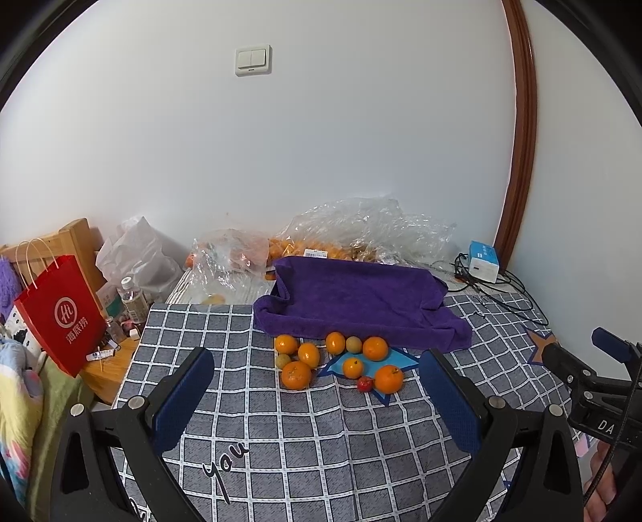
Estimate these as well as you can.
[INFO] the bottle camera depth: 455mm
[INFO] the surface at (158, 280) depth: 581mm
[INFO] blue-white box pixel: (484, 261)
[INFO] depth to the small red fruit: 313mm
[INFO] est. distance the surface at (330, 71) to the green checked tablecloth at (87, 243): not in this picture
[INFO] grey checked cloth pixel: (321, 442)
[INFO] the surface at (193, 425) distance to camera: 246mm
